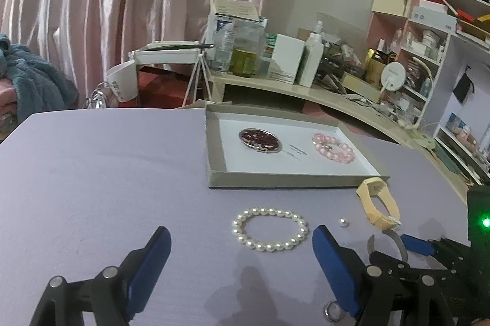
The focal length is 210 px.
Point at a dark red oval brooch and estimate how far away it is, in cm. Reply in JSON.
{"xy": [259, 139], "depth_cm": 34.3}
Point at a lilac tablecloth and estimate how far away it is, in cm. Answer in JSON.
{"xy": [89, 174], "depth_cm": 22.0}
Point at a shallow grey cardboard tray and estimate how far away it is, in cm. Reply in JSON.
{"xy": [291, 179], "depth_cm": 25.3}
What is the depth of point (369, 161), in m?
0.346
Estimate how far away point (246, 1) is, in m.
0.646
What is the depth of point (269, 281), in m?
0.169
